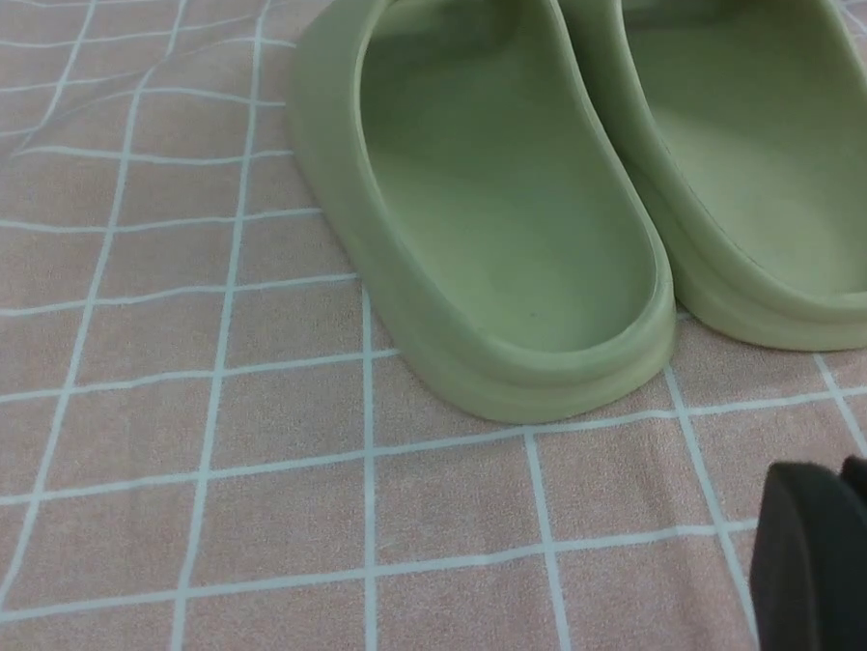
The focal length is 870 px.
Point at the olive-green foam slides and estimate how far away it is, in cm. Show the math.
Pixel: (612, 167)
Endpoints: (346, 251), (607, 138)
Size in pixels = sqrt((607 - 346)^2 + (251 - 138)^2) = 284 px
Real size: about 9.8 cm
Distance from the camera = focal length * real size / size in pixels = 870 * 9.8 / 284 = 30.0 cm
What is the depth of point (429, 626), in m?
0.220
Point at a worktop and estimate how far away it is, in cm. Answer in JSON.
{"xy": [109, 438], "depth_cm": 26.5}
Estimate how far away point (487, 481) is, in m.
0.249
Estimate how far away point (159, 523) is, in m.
0.244
